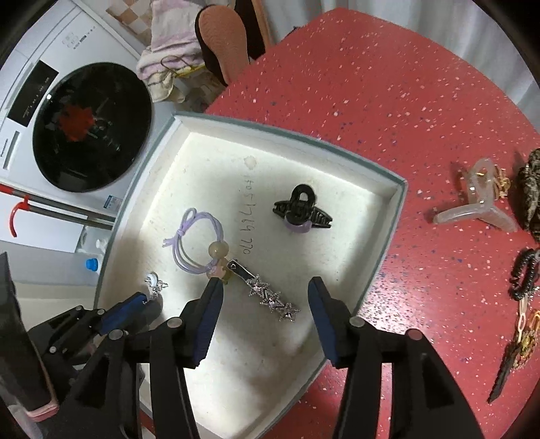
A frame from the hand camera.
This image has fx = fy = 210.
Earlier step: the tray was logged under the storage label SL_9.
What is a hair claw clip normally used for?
It is used to gather hair and hold it in place.
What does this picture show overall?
A black gripper reaches over a shallow white tray of hair accessories on a speckled red surface, with more accessories at the right and a white appliance at the left.
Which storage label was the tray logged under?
The tray was logged under the storage label SL_9.
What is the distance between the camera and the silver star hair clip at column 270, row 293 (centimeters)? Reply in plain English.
It's about 14.6 centimeters away.
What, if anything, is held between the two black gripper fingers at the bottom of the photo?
The gripper fingers are open and aren't holding anything.
